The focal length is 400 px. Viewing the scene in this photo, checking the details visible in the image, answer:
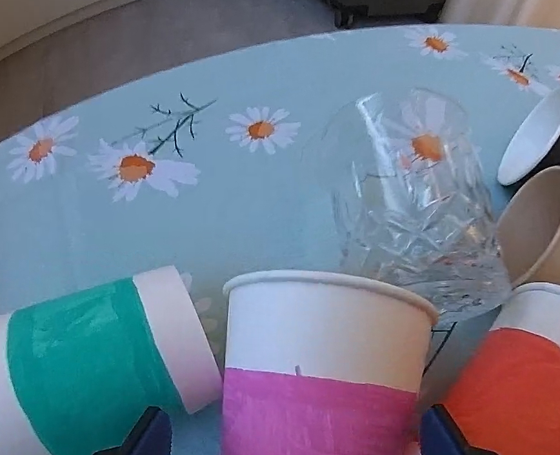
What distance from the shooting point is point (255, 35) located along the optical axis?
1.02m

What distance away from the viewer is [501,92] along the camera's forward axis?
268mm

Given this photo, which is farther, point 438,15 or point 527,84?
point 438,15

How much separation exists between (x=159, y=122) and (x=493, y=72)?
260 millimetres

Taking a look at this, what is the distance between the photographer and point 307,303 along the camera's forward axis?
0.10 metres

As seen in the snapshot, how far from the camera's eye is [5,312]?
6.76 inches

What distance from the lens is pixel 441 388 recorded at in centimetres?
15.7

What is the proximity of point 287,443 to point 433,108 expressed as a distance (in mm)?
132

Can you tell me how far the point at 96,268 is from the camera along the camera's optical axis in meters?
0.18

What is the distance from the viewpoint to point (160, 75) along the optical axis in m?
0.26

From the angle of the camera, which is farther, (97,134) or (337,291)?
(97,134)

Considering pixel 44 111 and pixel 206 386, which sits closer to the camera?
pixel 206 386

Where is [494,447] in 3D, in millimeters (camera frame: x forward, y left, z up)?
(96, -67, -65)

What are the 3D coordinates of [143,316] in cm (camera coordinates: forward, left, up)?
(11.7, 4.3, -2.6)

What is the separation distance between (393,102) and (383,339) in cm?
9.5

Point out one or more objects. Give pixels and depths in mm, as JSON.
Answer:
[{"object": "pink-banded paper cup", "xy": [320, 425], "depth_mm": 93}, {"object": "daisy tablecloth", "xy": [104, 212], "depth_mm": 201}]

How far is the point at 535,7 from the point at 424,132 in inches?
39.24

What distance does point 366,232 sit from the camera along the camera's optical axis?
0.462 feet
